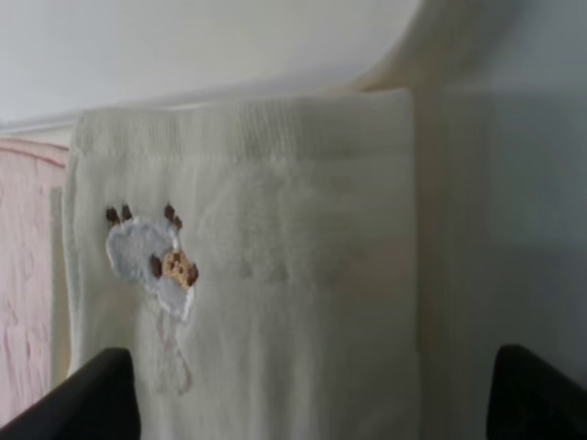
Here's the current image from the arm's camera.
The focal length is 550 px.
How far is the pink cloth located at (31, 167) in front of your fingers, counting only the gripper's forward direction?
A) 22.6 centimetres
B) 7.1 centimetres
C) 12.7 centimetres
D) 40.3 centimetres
A)
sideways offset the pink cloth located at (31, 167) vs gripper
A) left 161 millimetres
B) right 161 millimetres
A)
